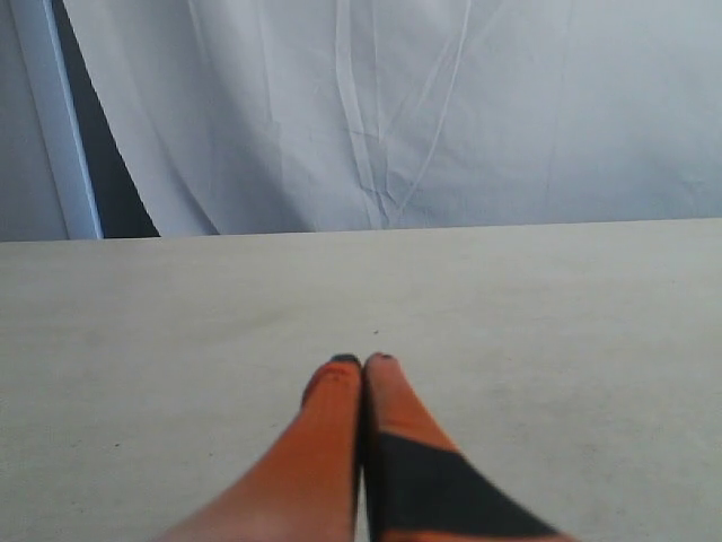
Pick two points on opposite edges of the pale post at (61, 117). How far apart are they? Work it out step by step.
True size ≈ 5.3 cm
Opposite edges: (40, 122), (76, 114)
Size in the image = √((76 - 40)² + (122 - 114)²) = 37 px
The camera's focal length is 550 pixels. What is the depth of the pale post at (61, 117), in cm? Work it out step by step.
Distance from the camera = focal length · true size / size in the image = 550 · 5.3 / 37 = 78.8 cm
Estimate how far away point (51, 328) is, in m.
0.514
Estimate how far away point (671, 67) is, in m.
0.752
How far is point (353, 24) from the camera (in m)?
0.727
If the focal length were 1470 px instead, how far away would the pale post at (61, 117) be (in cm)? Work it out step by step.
Distance from the camera = focal length · true size / size in the image = 1470 · 5.3 / 37 = 210.6 cm
